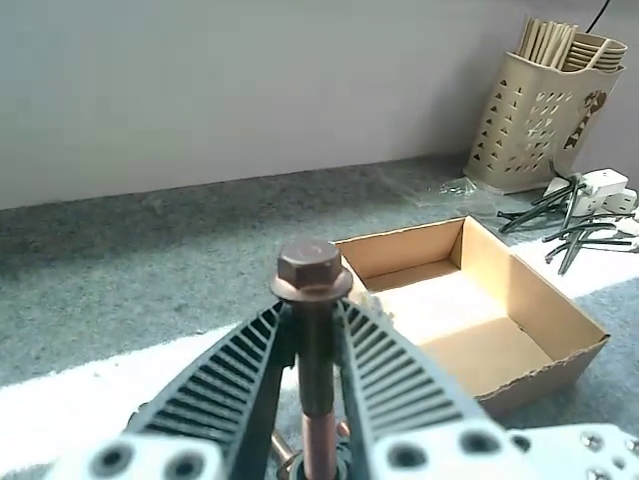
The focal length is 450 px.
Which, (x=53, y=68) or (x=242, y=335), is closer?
(x=242, y=335)

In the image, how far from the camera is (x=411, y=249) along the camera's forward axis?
0.467 meters

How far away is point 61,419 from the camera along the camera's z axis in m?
0.273

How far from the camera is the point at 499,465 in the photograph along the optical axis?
69 mm

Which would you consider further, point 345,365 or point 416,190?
point 416,190

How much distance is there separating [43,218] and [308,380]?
1.372 ft

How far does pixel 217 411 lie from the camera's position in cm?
9.1

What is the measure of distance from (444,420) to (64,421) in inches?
10.68

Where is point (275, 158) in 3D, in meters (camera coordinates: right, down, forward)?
(-0.059, -0.105, 0.596)

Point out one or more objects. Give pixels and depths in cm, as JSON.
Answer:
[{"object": "beige holder", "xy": [539, 111], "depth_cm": 59.8}, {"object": "copper bolt", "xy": [311, 275], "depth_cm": 10.9}]

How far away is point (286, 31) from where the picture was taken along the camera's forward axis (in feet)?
1.674

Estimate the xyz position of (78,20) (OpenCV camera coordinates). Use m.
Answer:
(-0.222, -0.200, 0.416)

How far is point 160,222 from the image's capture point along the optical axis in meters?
0.470

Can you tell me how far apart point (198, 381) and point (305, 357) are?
0.113ft

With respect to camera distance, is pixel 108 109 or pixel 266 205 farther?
pixel 266 205

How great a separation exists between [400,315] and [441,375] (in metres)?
0.328

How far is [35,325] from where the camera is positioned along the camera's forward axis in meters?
0.330

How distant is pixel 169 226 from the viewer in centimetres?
46.6
